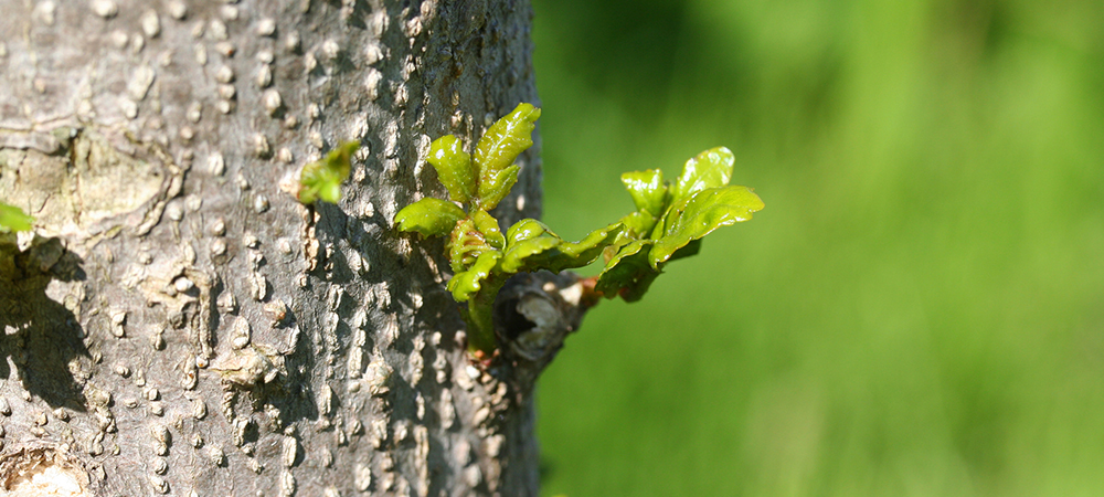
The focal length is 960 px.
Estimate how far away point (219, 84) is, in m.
0.153
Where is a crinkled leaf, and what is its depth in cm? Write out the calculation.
Location: (556, 251)
Edge pixels: (502, 262), (619, 232)
Size in pixels = sqrt((619 - 502)^2 + (262 - 232)^2) = 121 px
Actual size: about 2.1 cm
Depth = focal length * actual size / size in pixels = 960 * 2.1 / 121 = 16.7 cm
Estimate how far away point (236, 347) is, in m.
0.167
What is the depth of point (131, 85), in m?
0.149
